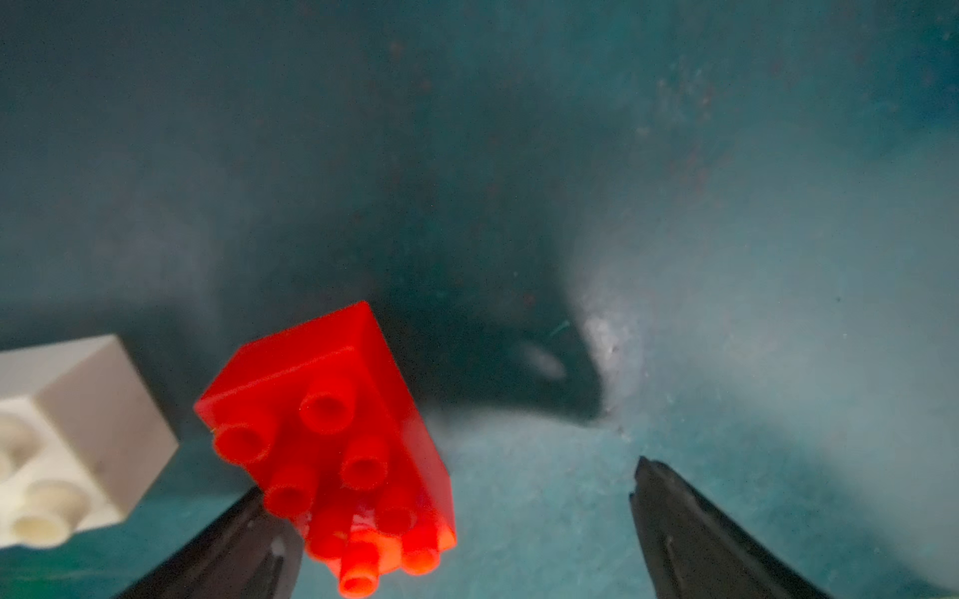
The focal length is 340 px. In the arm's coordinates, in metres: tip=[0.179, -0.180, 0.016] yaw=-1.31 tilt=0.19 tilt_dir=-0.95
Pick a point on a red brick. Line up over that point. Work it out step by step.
Red brick: at (332, 431)
Where the gripper would land: (471, 459)
Gap right in the picture ≈ -0.028 m
Gap up in the picture ≈ 0.039 m
Picture right, in the arm's axes = (cos(yaw), sin(yaw)) = (cos(-1.31), sin(-1.31)) = (0.258, -0.966)
Picture up, in the arm's axes = (-sin(yaw), cos(yaw)) = (0.966, 0.258)
Move = gap right × picture right + gap up × picture up = -0.028 × (0.258, -0.966) + 0.039 × (0.966, 0.258) = (0.030, 0.037) m
Goal = tip + move = (0.179, -0.180) + (0.030, 0.037) = (0.209, -0.143) m
Length of the move = √(0.030² + 0.037²) = 0.048 m
Lined up to begin with (within 0.02 m)? 0.048 ≥ 0.02, so no
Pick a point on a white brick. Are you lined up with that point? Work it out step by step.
White brick: at (78, 436)
Where the gripper would land: (471, 459)
Gap right in the picture ≈ -0.076 m
Gap up in the picture ≈ 0.036 m
Picture right, in the arm's axes = (cos(yaw), sin(yaw)) = (cos(-1.31), sin(-1.31)) = (0.258, -0.966)
Picture up, in the arm's axes = (-sin(yaw), cos(yaw)) = (0.966, 0.258)
Move = gap right × picture right + gap up × picture up = -0.076 × (0.258, -0.966) + 0.036 × (0.966, 0.258) = (0.015, 0.083) m
Goal = tip + move = (0.179, -0.180) + (0.015, 0.083) = (0.194, -0.097) m
Length of the move = √(0.015² + 0.083²) = 0.084 m
Lined up (within 0.02 m)? 0.084 ≥ 0.02, so no
